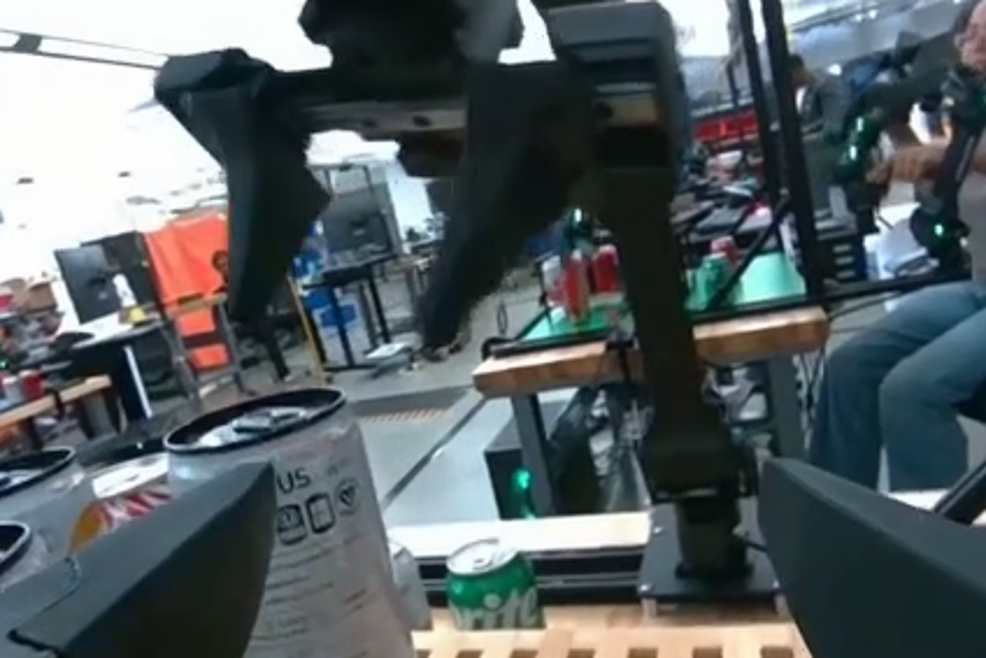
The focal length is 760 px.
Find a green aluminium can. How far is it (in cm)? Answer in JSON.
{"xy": [489, 570], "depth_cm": 53.9}
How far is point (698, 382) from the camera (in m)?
0.575
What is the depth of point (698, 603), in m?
0.632
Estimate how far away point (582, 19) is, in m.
0.204
